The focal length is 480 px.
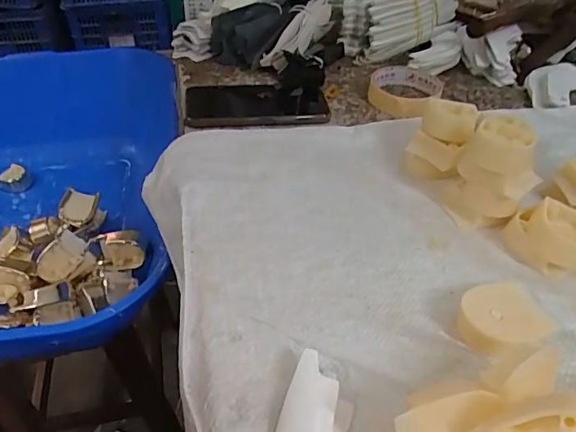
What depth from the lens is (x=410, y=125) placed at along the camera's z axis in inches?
21.32

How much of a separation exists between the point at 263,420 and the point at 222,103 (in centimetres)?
53.6

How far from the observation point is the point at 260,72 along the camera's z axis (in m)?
0.637

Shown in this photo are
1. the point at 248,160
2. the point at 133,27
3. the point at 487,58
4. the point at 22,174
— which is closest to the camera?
the point at 248,160

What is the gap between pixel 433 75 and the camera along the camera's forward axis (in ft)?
2.184

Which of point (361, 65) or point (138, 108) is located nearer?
point (361, 65)

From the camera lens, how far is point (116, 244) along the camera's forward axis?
0.611m

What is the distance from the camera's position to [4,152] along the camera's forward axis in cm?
84.8

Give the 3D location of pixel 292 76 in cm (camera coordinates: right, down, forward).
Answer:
(0.6, -18.1, 62.4)

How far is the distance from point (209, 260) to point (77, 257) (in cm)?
27.4

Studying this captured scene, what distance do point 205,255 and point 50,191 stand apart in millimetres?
555

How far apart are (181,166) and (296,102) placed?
25.1cm

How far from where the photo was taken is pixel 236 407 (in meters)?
0.303

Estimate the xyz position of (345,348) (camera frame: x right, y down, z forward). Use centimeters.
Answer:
(4.0, 9.1, 33.4)

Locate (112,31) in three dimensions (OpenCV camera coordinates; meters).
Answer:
(-0.673, -0.710, 1.816)

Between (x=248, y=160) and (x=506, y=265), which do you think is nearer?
(x=506, y=265)

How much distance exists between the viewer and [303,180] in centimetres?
47.1

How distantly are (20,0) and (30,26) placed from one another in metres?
0.094

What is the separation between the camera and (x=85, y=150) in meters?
0.875

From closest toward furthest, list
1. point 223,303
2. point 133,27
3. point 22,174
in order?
point 223,303 < point 22,174 < point 133,27

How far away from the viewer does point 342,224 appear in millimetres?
430

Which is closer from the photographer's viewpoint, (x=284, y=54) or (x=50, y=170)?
(x=284, y=54)

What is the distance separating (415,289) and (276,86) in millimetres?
362
